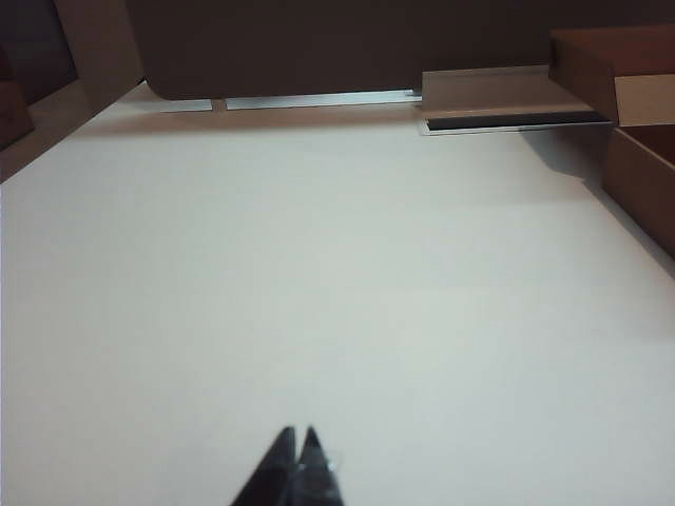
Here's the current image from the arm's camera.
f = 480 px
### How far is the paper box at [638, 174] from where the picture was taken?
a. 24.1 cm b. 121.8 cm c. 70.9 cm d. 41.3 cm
d

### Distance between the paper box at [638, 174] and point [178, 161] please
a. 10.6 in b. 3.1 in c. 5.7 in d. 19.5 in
d

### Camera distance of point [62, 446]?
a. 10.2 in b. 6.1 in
a

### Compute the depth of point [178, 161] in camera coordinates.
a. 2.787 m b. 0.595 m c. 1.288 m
b

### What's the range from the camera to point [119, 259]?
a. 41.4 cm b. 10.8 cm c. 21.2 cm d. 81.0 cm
a

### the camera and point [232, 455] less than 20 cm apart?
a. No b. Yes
a

